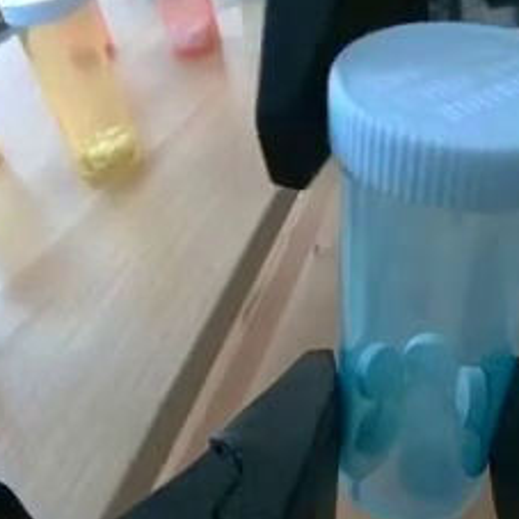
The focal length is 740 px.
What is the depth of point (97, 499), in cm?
14.5
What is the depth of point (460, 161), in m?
0.069
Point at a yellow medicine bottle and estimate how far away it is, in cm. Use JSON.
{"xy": [49, 12], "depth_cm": 21.6}
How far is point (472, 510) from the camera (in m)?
0.287
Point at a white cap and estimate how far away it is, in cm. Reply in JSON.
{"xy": [467, 106], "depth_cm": 7.3}
